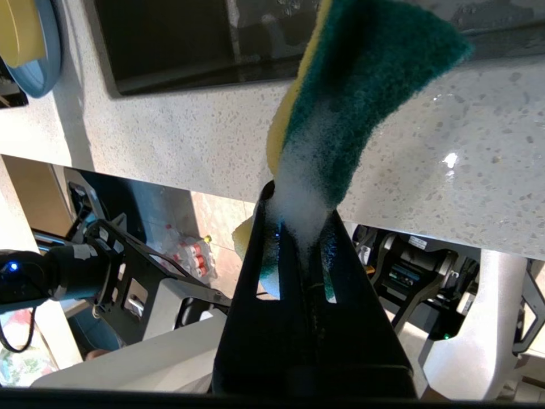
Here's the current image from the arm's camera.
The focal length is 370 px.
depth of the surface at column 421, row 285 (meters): 0.94
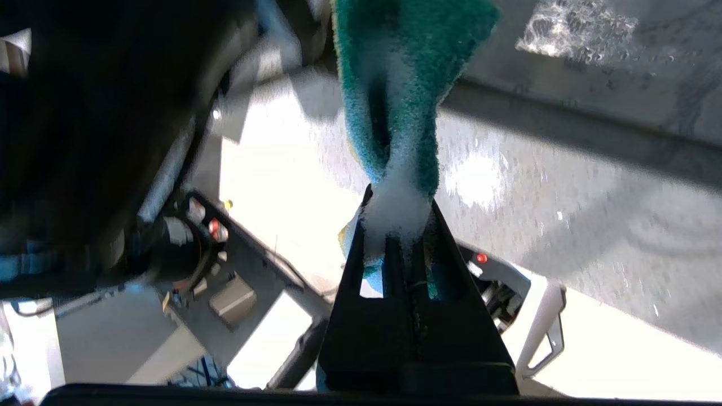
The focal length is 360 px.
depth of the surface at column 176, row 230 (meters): 0.47
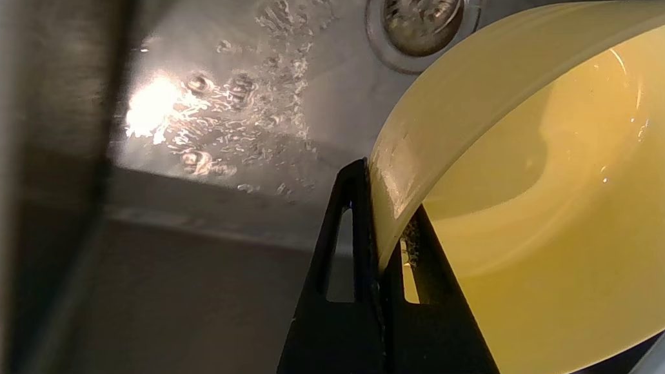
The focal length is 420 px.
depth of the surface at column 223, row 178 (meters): 0.38
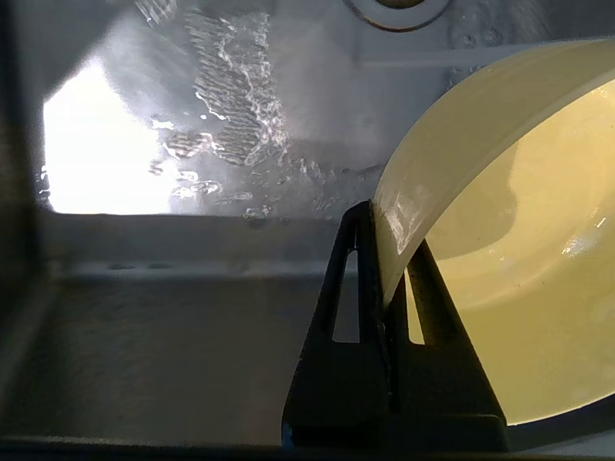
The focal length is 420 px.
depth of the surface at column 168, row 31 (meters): 0.25
